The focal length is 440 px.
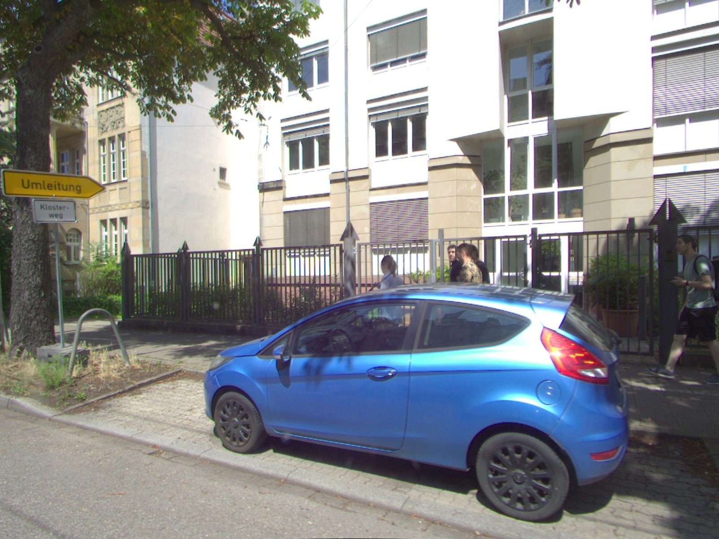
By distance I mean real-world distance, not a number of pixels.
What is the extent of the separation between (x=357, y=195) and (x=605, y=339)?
43.1 ft

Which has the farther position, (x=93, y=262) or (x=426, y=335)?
(x=93, y=262)

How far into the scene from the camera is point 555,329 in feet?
9.62

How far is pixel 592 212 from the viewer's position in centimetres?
1257

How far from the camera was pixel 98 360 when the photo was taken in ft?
23.7

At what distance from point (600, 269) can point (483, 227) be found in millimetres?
4435

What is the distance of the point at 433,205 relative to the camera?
14358mm

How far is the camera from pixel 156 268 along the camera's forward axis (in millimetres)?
12023

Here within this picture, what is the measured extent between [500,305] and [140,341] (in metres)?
8.97

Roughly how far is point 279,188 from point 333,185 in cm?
249

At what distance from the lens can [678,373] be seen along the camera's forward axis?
5668 mm

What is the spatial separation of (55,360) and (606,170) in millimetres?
13108

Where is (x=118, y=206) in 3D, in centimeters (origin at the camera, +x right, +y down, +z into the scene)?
(-1224, -306, 2222)

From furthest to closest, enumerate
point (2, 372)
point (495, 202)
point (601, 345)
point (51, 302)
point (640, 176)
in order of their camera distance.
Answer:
point (495, 202), point (640, 176), point (51, 302), point (2, 372), point (601, 345)

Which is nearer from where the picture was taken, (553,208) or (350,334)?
(350,334)

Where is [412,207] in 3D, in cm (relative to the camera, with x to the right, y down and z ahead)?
(176, -198, 1485)

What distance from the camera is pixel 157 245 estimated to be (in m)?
22.0

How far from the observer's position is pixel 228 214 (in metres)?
26.3

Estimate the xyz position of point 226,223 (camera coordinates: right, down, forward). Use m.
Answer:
(-7.93, -2.66, 26.14)

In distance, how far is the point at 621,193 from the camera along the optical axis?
39.1 feet

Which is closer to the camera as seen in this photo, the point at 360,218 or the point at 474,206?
the point at 474,206

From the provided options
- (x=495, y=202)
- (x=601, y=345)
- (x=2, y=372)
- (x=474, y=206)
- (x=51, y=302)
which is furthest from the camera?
(x=495, y=202)

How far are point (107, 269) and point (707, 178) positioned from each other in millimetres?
22696
